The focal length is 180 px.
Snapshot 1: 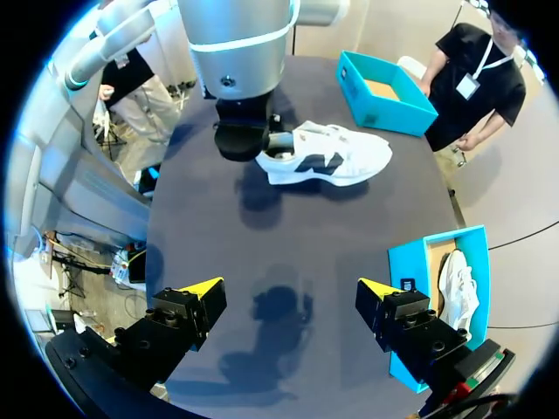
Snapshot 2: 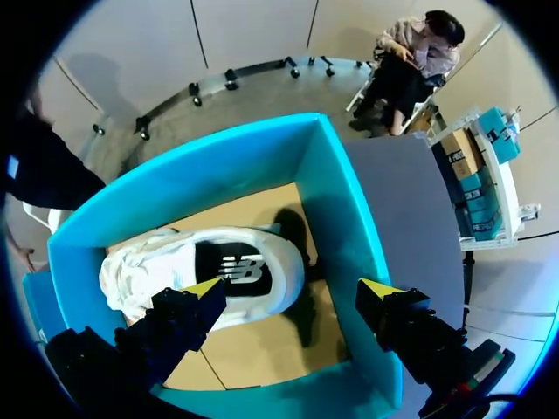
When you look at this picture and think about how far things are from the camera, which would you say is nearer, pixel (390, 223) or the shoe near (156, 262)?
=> shoe near (156, 262)
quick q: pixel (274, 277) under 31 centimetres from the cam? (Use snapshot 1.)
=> No.
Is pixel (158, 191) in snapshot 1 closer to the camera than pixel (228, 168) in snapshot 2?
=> No.
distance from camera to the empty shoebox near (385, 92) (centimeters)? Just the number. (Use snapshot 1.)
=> 63
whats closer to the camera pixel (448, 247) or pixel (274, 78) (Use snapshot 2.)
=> pixel (448, 247)
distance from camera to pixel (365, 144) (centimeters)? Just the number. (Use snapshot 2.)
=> 28
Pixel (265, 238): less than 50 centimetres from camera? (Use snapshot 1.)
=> Yes.
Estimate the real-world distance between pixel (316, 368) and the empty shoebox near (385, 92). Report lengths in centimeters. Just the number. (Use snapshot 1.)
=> 106
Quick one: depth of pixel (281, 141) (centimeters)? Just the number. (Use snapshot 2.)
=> 13
